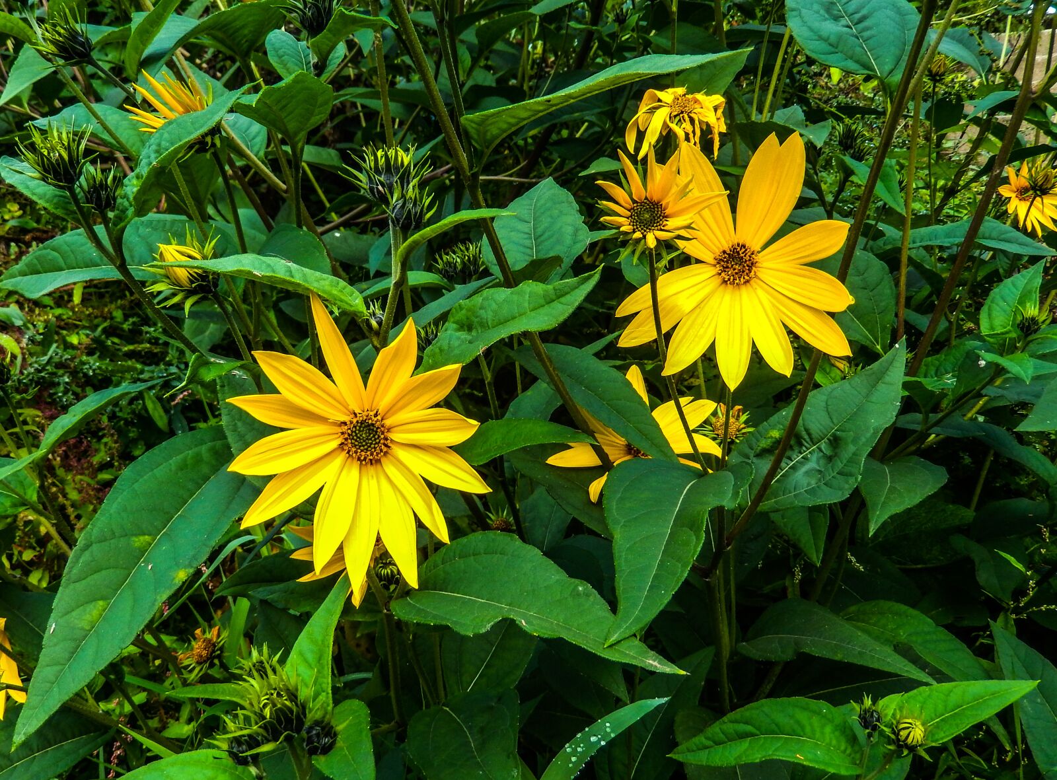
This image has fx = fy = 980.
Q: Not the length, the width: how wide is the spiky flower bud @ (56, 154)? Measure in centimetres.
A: 1.9 centimeters
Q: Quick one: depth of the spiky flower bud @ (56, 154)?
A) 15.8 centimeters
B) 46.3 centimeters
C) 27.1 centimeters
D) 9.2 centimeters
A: C) 27.1 centimeters
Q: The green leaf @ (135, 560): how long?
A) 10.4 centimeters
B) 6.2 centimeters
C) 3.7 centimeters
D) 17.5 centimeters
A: A) 10.4 centimeters
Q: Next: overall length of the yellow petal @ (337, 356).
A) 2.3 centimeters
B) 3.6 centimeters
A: B) 3.6 centimeters
